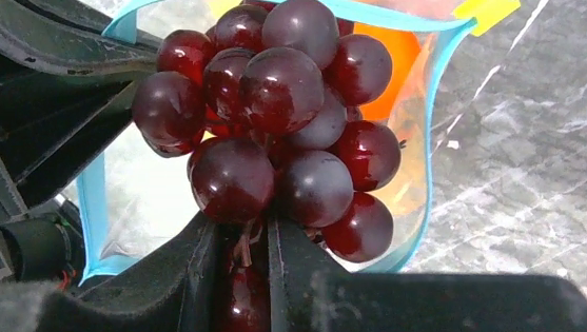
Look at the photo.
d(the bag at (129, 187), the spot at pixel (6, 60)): 33.9 cm
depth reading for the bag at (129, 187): 43.0 cm
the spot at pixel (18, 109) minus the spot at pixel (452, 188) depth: -21.8 cm
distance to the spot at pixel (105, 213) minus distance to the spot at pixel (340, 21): 7.5 cm
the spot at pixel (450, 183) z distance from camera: 34.2 cm
